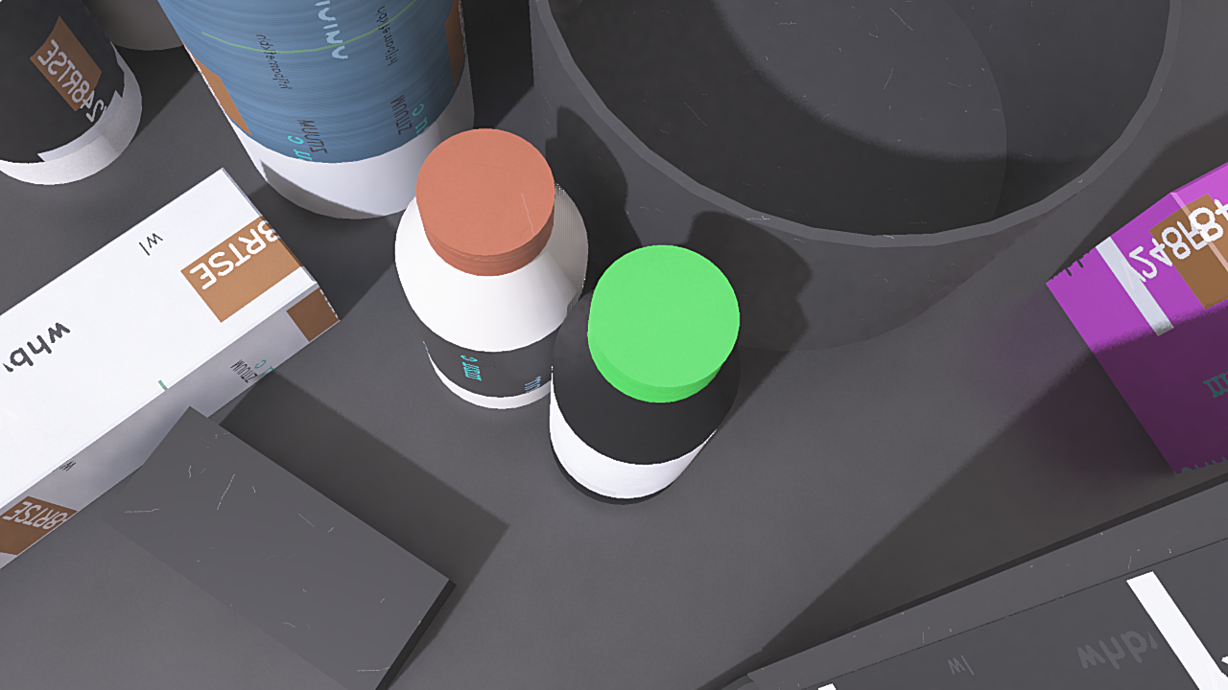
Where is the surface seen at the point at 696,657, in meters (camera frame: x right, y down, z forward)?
(0.024, 0.092, 0.301)

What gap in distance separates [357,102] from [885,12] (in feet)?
0.65

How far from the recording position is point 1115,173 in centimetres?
35.6

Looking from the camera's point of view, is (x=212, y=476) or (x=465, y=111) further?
(x=465, y=111)

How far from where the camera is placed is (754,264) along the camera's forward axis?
0.26m

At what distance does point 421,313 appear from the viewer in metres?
0.25

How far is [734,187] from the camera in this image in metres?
0.34

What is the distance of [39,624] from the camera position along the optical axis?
29.1 centimetres

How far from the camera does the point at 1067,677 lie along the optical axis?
21.3cm

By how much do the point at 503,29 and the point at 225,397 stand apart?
155 mm

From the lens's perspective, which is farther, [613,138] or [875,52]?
[875,52]

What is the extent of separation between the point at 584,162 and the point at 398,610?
0.13 m

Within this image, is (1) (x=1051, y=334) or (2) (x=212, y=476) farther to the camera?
(1) (x=1051, y=334)

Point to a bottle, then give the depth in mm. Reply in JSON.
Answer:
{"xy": [491, 265], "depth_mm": 224}

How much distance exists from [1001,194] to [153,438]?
27.9cm

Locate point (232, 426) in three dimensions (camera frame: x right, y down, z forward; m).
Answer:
(-0.115, 0.025, 0.310)

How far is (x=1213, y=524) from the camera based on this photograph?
0.602 ft

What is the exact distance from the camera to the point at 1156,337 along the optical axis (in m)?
0.30
